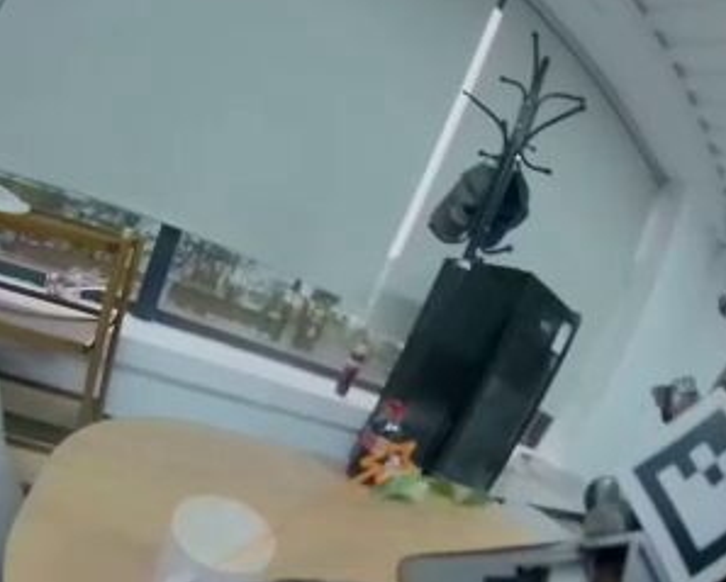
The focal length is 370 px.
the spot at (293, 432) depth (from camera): 123.6 cm
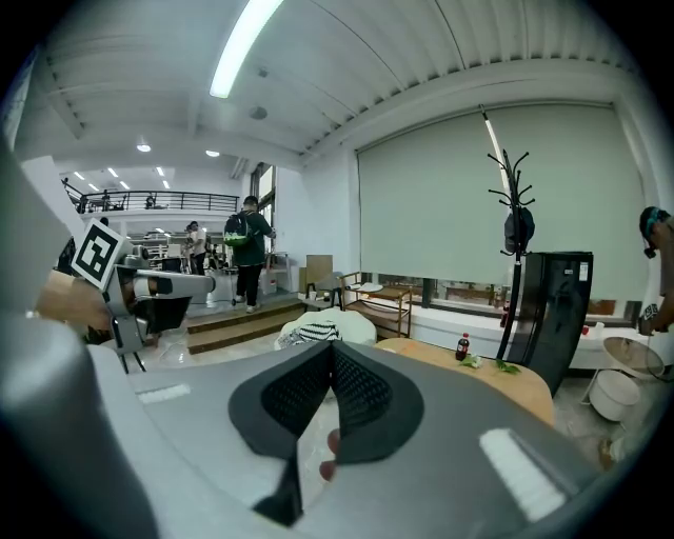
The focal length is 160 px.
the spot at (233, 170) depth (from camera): 566.6 cm
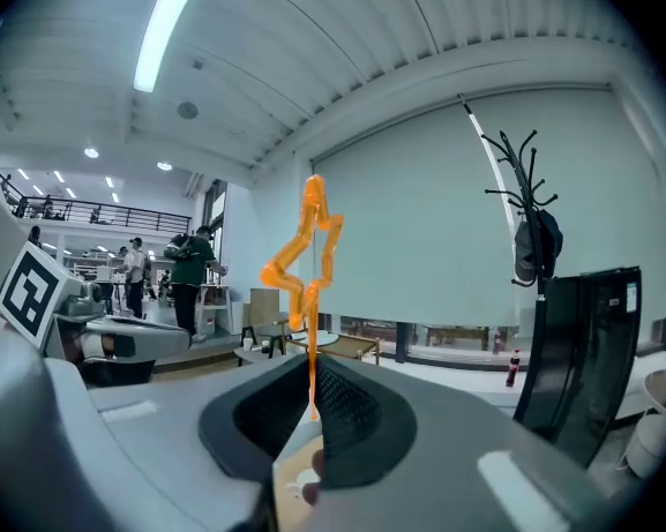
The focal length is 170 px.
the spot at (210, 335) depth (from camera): 199.2 cm
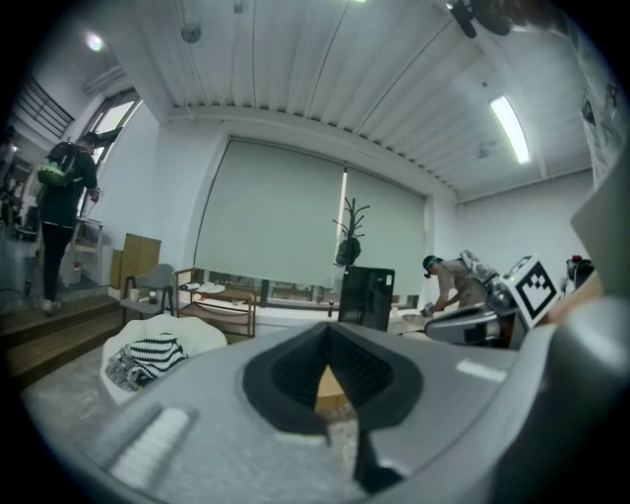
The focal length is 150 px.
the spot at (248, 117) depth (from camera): 134.1 cm
